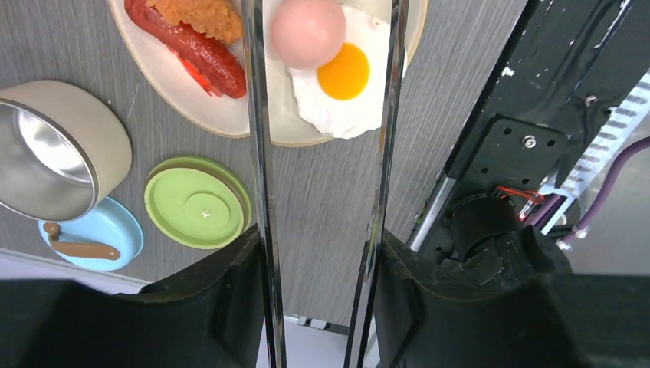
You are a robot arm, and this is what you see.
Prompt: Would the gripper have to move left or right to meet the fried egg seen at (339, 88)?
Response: I'd say right.

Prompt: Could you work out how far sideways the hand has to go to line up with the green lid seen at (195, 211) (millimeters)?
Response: Close to 134 mm to the left.

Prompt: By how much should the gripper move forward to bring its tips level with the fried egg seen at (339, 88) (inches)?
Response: 5.0 in more.

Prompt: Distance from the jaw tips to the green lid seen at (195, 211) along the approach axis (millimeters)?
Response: Looks like 122 mm.

